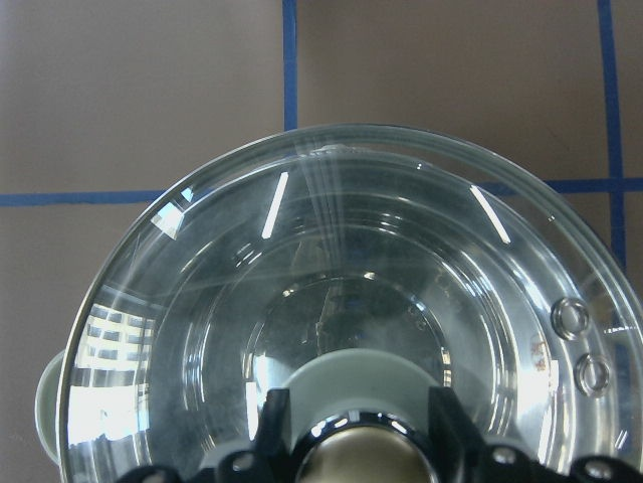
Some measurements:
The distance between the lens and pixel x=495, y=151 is 14 inches.
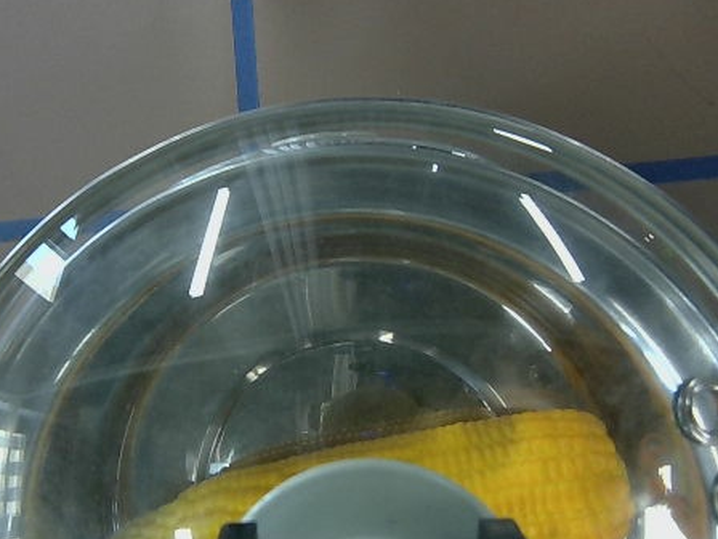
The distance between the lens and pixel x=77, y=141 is 14 inches.
